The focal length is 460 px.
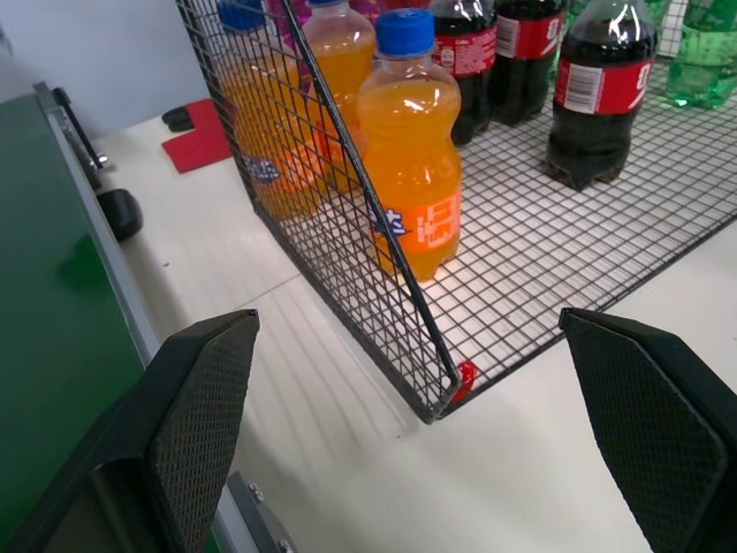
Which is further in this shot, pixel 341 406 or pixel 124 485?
pixel 341 406

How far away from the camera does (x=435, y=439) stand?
228 millimetres

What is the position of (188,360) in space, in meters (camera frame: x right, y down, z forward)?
(-0.029, 0.013, 0.071)

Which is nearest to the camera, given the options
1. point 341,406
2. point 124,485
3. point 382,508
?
point 124,485

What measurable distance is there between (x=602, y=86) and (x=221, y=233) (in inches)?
11.85

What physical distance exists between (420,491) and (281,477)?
0.07 meters

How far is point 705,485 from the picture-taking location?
6.0 cm

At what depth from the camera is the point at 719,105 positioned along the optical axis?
1.338 feet

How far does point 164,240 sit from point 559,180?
0.33 metres

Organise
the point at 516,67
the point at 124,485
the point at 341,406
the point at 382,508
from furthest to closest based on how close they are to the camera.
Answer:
the point at 516,67 → the point at 341,406 → the point at 382,508 → the point at 124,485

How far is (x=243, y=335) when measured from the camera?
93mm

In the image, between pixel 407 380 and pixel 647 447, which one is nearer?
pixel 647 447

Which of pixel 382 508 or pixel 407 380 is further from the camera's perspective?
pixel 407 380

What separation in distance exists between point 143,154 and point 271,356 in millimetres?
334

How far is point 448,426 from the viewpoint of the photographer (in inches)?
9.15

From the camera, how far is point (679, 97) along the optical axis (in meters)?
0.41

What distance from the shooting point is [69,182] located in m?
0.33

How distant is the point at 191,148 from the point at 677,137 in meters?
0.46

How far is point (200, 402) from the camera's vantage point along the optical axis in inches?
2.79

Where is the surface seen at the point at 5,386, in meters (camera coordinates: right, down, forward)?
(-0.161, 0.047, 0.197)

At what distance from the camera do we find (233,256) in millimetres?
353

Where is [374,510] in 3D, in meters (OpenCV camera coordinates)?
(0.002, 0.107, 0.208)

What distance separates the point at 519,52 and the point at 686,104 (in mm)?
173
